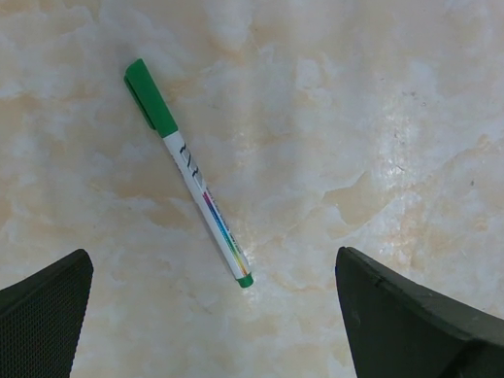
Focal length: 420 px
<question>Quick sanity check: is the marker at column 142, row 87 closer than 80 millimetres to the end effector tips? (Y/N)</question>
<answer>N</answer>
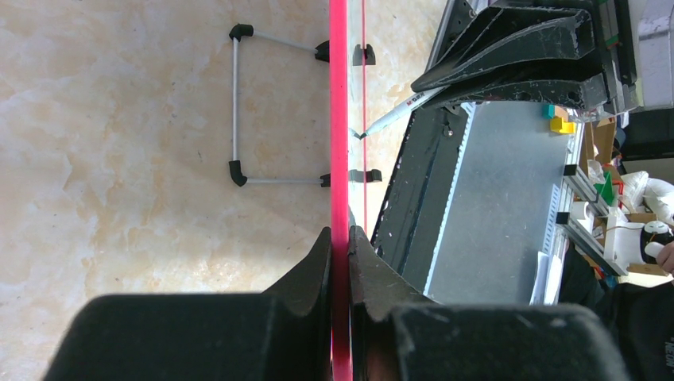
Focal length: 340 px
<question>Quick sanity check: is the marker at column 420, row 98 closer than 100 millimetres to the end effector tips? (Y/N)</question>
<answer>N</answer>
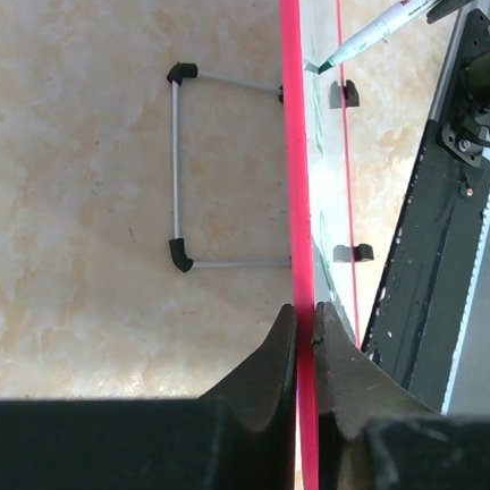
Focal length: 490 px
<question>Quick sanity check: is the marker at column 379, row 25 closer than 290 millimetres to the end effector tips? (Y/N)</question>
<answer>Y</answer>
